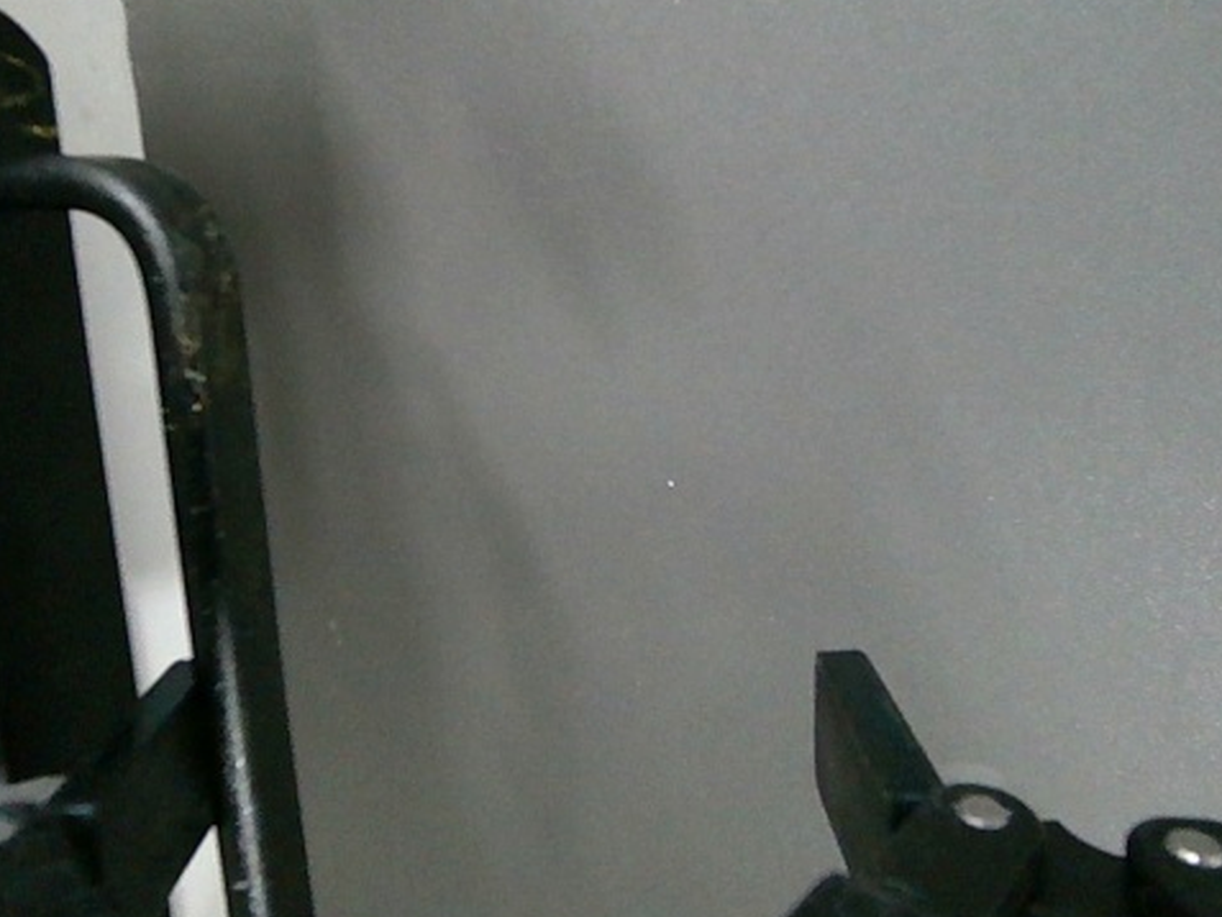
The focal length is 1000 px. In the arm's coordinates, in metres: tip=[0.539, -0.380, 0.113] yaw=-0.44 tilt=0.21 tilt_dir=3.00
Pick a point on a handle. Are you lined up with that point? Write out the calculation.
Handle: pixel (203, 490)
Where the gripper would land: (639, 499)
Error right in the picture ≈ -0.031 m
Error up in the picture ≈ 0.050 m
Picture right, in the arm's axes = (cos(yaw), sin(yaw)) = (cos(-0.44), sin(-0.44)) = (0.905, -0.426)
Picture up, in the arm's axes = (-sin(yaw), cos(yaw)) = (0.426, 0.905)
Move = error right · picture right + error up · picture up = -0.031 · (0.905, -0.426) + 0.050 · (0.426, 0.905) = (-0.007, 0.058) m
Goal = tip + move = (0.539, -0.380) + (-0.007, 0.058) = (0.532, -0.322) m
Length of the move = √((-0.007)² + 0.058²) = 0.058 m
Lined up (within 0.02 m)? 0.058 ≥ 0.02, so no
